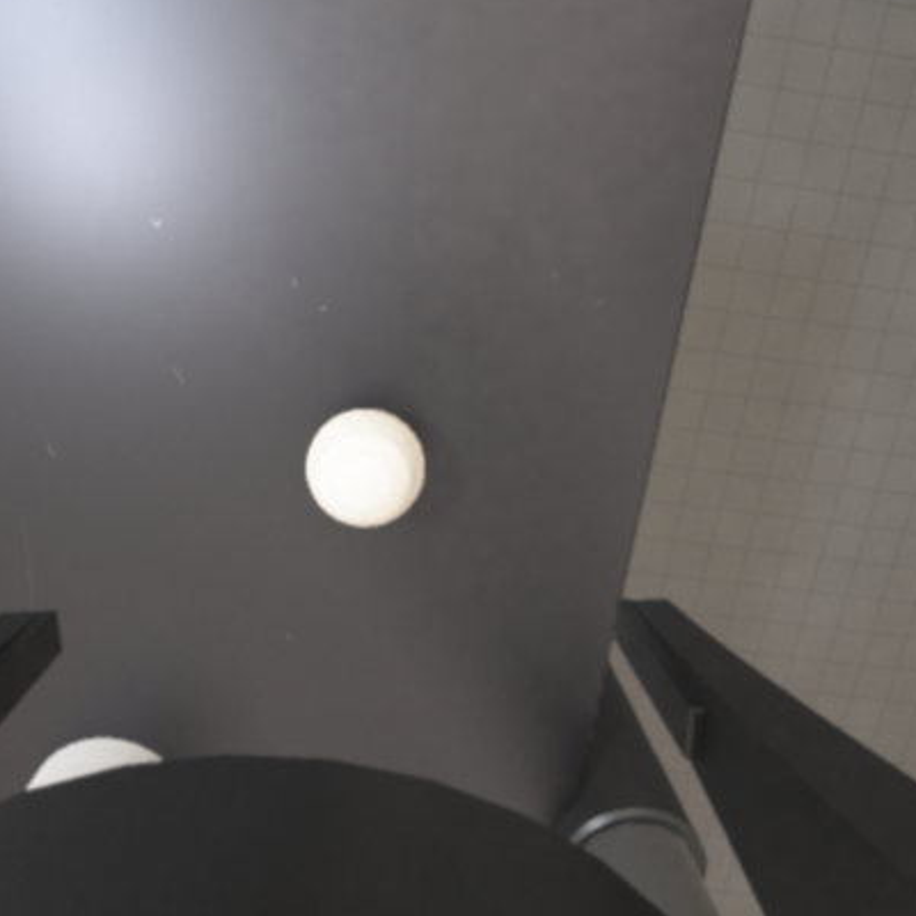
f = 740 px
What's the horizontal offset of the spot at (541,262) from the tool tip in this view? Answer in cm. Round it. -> 8 cm right
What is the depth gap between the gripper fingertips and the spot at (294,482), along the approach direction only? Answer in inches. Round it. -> About 10 in
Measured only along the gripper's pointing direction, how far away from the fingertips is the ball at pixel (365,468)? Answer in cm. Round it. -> About 20 cm
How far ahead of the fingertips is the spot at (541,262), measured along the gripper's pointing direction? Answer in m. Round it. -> About 0.25 m
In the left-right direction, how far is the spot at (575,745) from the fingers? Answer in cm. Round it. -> 12 cm right
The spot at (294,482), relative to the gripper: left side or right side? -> Left
